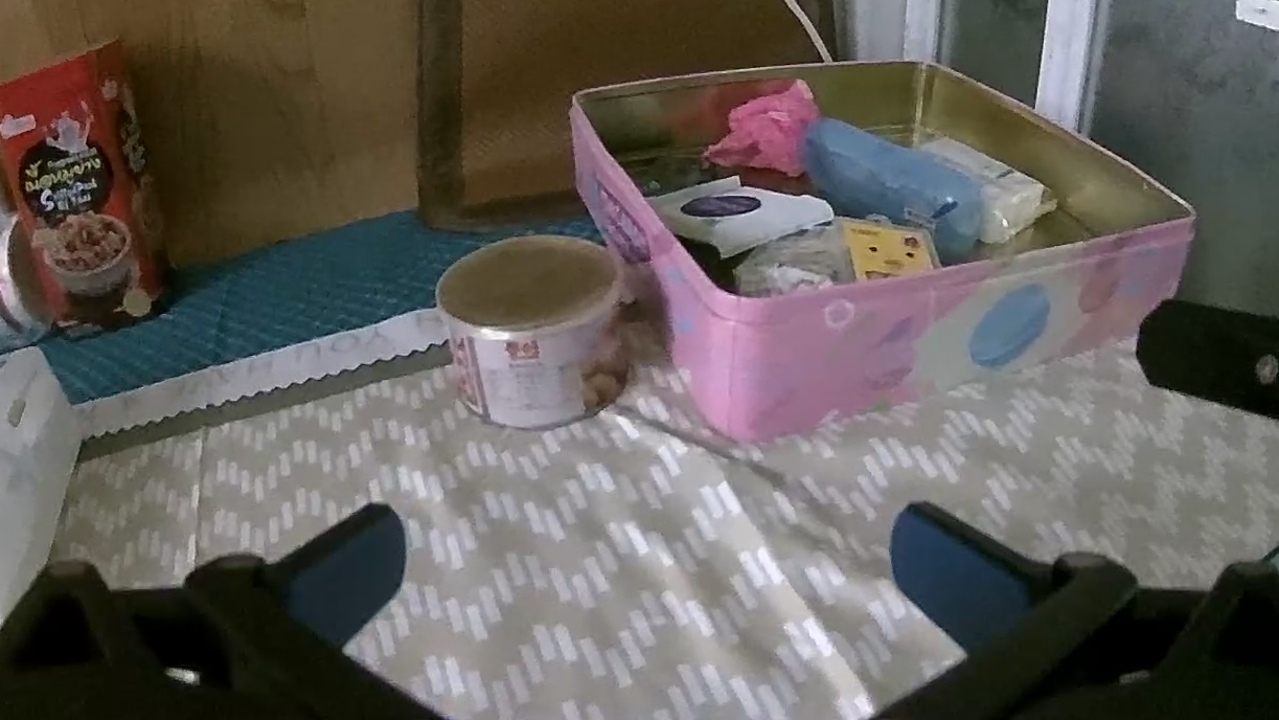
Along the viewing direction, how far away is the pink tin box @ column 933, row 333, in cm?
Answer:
32.4 cm
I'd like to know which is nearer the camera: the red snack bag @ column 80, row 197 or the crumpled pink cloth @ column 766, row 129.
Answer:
the red snack bag
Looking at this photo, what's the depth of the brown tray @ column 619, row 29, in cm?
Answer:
58.8 cm
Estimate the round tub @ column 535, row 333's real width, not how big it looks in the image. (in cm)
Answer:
7.6 cm
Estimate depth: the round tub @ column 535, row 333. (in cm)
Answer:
31.5 cm
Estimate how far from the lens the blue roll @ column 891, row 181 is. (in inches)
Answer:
17.7 in
